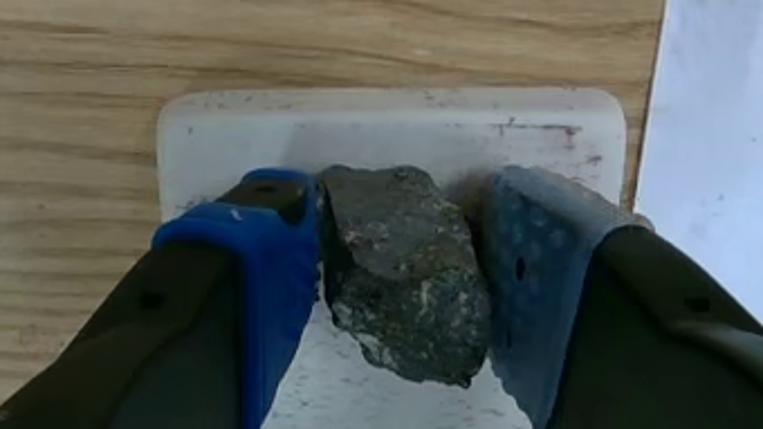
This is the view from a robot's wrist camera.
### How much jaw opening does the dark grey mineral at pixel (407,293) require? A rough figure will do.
1in

